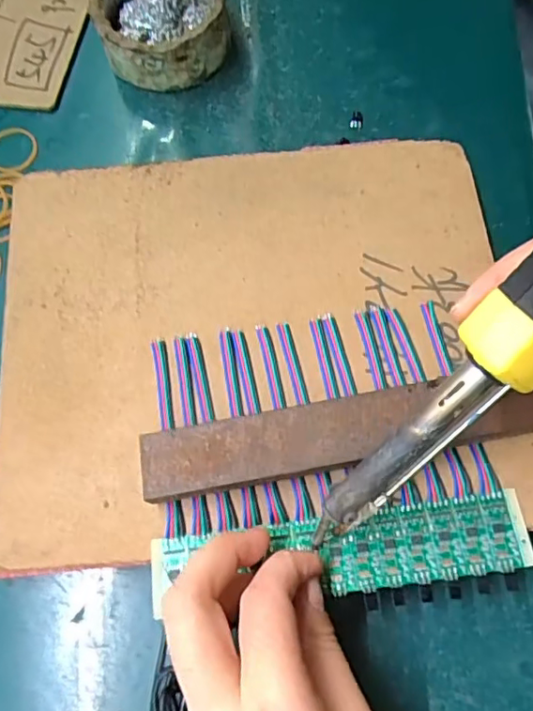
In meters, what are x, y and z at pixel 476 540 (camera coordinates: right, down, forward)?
(0.091, 0.080, 0.247)

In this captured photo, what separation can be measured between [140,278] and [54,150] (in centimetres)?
12.8

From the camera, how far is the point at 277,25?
38.3 centimetres

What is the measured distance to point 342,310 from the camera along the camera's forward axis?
0.29 meters

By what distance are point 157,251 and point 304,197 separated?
0.09 meters

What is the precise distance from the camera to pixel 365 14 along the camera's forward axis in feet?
1.30

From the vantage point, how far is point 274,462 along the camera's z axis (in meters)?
0.25

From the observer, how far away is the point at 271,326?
289 mm

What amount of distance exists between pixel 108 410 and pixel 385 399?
13.5cm

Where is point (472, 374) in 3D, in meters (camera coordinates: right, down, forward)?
(0.073, 0.007, 0.199)

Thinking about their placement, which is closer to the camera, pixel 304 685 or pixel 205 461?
pixel 304 685

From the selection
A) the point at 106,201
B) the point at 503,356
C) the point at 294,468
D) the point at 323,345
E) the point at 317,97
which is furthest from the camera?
the point at 317,97

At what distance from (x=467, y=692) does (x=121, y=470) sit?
0.18 metres

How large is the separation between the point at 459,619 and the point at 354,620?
4.7 centimetres

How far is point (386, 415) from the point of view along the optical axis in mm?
250

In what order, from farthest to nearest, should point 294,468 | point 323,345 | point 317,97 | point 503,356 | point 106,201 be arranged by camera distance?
point 317,97 > point 106,201 > point 323,345 > point 294,468 > point 503,356

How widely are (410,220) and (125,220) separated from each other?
0.520 feet

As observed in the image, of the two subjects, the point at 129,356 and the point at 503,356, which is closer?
the point at 503,356

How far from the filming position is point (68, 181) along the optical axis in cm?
32.9

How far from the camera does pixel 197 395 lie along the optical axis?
28.4 cm

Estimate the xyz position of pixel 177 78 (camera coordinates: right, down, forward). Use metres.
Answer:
(-0.057, -0.179, 0.359)

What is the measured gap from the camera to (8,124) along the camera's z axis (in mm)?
366

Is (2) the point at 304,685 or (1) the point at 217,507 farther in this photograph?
(1) the point at 217,507
